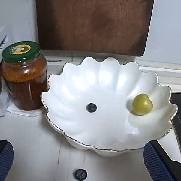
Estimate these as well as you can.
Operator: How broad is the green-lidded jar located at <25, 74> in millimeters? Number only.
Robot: 96
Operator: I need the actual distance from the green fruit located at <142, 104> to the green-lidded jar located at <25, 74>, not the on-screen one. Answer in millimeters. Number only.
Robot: 256
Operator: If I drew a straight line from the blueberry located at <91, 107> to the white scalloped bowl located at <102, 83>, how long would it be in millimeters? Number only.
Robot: 94
